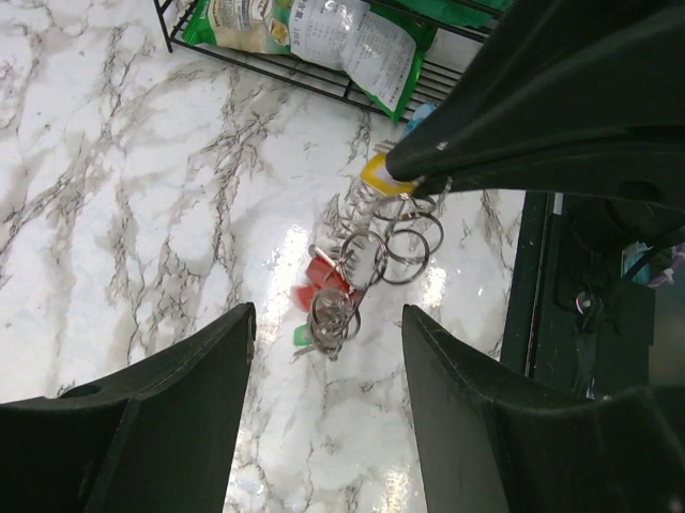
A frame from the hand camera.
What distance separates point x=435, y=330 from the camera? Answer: 11.6 centimeters
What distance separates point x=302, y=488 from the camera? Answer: 36.4 centimeters
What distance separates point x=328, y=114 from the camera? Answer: 49.1 centimeters
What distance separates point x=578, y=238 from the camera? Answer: 46.5 centimeters
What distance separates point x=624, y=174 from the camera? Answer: 9.1 centimeters
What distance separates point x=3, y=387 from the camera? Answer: 35.9 centimeters
